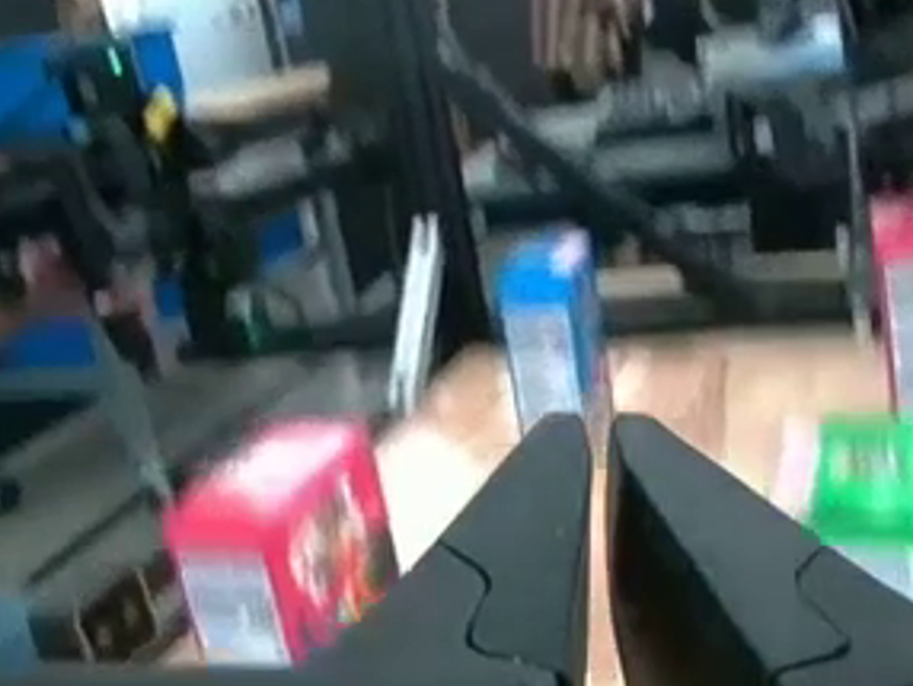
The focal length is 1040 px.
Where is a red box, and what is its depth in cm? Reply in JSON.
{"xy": [279, 528], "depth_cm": 33.6}
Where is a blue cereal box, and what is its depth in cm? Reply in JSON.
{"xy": [547, 298], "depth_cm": 56.3}
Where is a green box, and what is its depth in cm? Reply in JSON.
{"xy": [866, 505], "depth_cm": 26.7}
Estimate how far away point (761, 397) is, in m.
0.643
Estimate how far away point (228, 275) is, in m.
0.923
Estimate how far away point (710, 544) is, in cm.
7.5
